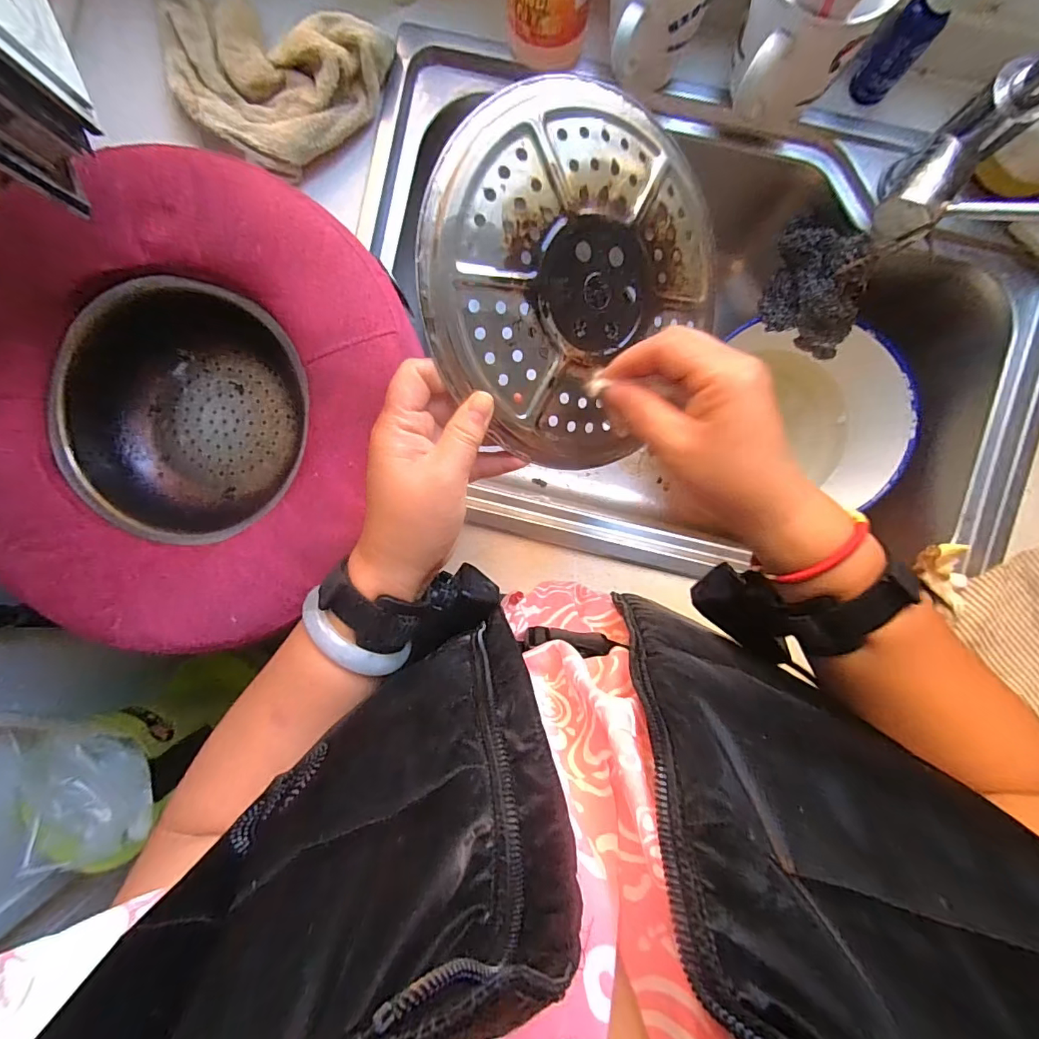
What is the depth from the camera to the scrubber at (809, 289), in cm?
50.0
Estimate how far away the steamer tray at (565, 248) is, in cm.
28.2
